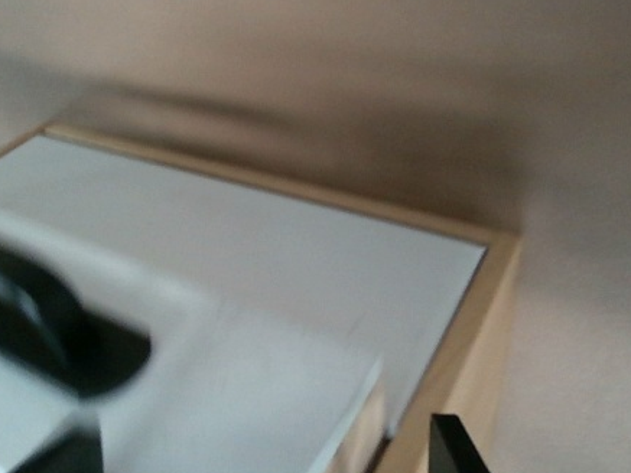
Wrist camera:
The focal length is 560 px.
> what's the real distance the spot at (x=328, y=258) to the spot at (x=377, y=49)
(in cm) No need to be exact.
I'd say 9 cm.
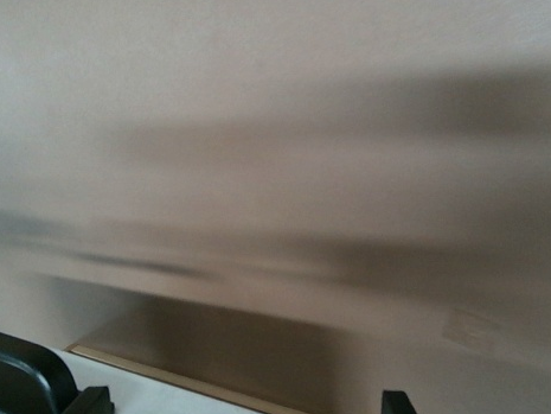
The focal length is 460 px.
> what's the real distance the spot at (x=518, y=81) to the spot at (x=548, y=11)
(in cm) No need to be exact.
I'd say 3 cm.
